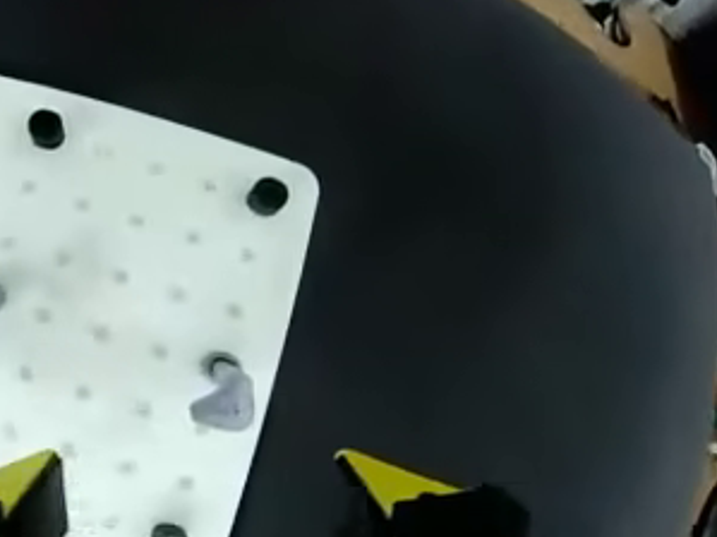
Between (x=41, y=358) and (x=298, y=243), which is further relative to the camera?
(x=298, y=243)

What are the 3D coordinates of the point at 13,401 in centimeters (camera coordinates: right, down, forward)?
(-10.5, 4.3, 12.8)

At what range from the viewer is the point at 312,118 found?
0.201 meters

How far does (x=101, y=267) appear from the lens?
149mm

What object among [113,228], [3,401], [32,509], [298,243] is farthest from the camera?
[298,243]

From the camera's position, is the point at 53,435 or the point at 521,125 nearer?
the point at 53,435

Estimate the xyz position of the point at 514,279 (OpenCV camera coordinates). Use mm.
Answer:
(74, 5, 232)

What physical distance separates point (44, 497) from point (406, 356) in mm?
145

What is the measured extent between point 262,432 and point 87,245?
88 mm

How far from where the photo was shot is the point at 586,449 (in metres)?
0.240

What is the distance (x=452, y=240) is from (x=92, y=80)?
0.161m

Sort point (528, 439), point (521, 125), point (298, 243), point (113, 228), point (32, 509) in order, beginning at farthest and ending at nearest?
point (521, 125) → point (528, 439) → point (298, 243) → point (113, 228) → point (32, 509)

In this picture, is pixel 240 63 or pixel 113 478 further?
pixel 240 63

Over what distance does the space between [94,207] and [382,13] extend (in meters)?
0.169

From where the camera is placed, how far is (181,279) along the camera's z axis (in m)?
0.160

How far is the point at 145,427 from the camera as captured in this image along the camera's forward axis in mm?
146

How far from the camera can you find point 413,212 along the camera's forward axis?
0.699 ft

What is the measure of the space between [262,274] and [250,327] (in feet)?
0.062

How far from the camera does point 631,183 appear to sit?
30.2 cm

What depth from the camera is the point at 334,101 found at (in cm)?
20.7

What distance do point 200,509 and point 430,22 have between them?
0.813ft

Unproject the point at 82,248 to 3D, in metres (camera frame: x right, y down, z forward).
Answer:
(-0.088, -0.007, 0.147)

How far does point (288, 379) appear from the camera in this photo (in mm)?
175
